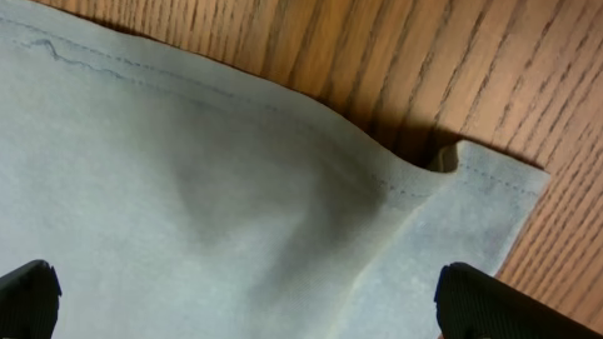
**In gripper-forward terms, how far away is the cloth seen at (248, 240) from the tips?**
About 6.0 centimeters.

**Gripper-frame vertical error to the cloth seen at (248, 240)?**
Down by 3.6 centimeters.

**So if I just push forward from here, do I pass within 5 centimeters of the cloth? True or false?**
True.

